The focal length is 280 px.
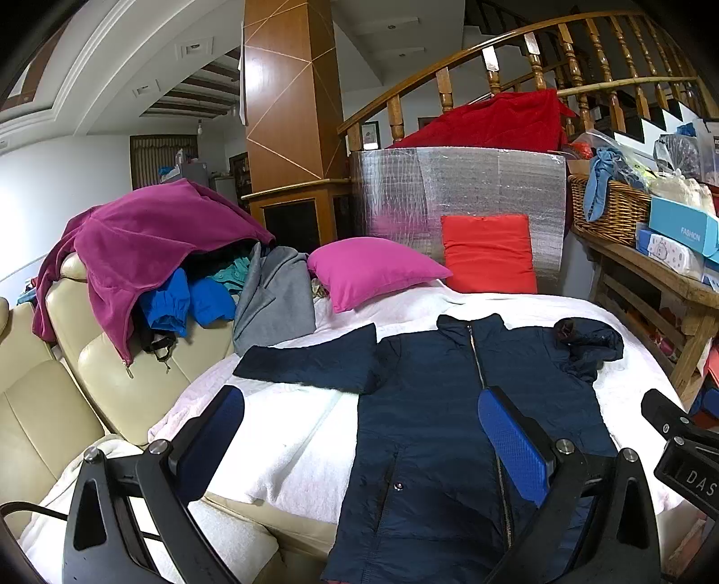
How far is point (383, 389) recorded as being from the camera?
0.524 metres

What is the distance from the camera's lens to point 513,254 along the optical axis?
998mm

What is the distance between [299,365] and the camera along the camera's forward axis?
59.9cm

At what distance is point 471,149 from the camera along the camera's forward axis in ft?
3.228

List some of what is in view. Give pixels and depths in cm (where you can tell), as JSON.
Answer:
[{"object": "cream sofa", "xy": [58, 373]}, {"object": "navy zip-up padded jacket", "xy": [441, 426], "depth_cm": 42.2}, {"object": "white blanket", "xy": [292, 426], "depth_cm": 47.1}]

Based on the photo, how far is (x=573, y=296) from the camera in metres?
1.122

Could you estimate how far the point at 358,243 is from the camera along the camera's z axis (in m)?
0.902

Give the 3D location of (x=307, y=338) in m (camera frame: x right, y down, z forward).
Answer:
(-0.156, 0.089, 0.808)

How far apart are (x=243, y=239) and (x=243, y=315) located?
25.9 centimetres

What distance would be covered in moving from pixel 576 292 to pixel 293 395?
1.407 meters

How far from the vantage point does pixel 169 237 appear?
1.924ft

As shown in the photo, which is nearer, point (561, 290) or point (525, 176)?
point (525, 176)

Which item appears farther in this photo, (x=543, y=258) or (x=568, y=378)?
(x=543, y=258)

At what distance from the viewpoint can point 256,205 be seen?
3.796 feet

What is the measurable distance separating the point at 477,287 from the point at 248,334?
827 mm

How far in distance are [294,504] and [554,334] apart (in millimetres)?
658

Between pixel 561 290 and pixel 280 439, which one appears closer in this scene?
pixel 280 439

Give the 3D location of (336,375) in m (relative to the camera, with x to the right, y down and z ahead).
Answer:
(-0.046, 0.134, 0.540)
